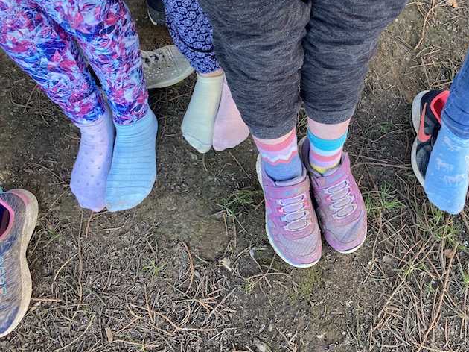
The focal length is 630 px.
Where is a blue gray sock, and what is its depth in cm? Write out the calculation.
Location: (132, 163)
Endpoints: (120, 209), (150, 110)
Apparent size = sqrt((150 - 120)^2 + (209 - 110)^2) = 103 px
True size: about 16.6 cm
Depth = focal length * true size / apparent size = 630 * 16.6 / 103 = 101.5 cm
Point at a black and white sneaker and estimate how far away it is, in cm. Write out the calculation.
Location: (426, 128)
Endpoints: (418, 180), (432, 91)
Apparent size = sqrt((432 - 418)^2 + (180 - 91)^2) = 90 px
True size: about 15.1 cm
Depth = focal length * true size / apparent size = 630 * 15.1 / 90 = 105.7 cm
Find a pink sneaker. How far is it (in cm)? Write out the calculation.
Location: (337, 203)
Endpoints: (306, 137), (355, 249)
Apparent size = sqrt((355 - 306)^2 + (249 - 137)^2) = 122 px
True size: about 18.9 cm
Depth = focal length * true size / apparent size = 630 * 18.9 / 122 = 97.6 cm
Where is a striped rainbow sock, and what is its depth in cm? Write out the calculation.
Location: (281, 159)
Endpoints: (254, 137), (296, 177)
Apparent size = sqrt((296 - 254)^2 + (177 - 137)^2) = 58 px
True size: about 8.4 cm
Depth = focal length * true size / apparent size = 630 * 8.4 / 58 = 91.2 cm
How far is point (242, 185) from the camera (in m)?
1.037
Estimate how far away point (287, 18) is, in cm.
69.5
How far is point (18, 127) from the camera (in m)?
1.071
